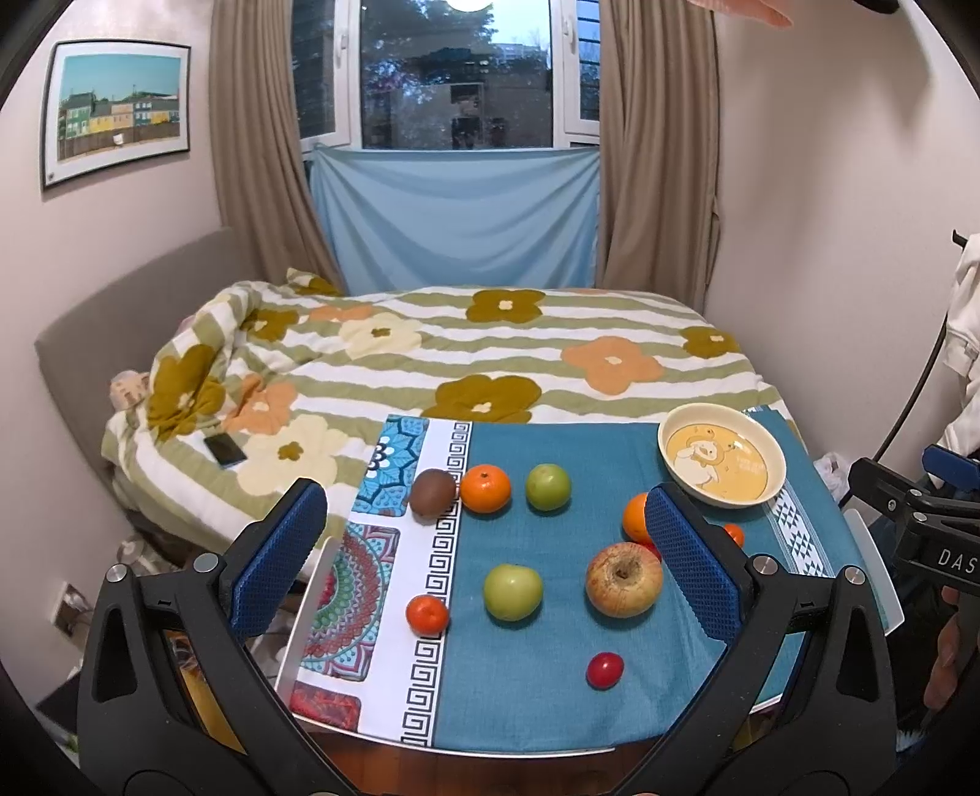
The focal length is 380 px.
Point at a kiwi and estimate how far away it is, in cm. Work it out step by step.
Position in the image: (432, 491)
Endpoints: (410, 491), (455, 497)
Span in the image = √((455 - 410)² + (497 - 491)²) = 45 px
Real span ≈ 5.0 cm
Distance from the camera = focal length · real span / span in the image = 380 · 5.0 / 45 = 42.2 cm
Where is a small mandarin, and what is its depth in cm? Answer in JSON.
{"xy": [427, 614], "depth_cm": 27.6}
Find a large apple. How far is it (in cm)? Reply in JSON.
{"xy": [624, 579], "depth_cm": 27.7}
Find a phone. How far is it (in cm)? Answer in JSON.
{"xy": [226, 450], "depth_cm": 72.3}
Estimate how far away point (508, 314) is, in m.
1.267
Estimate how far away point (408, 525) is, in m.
0.392
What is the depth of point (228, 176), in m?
1.229
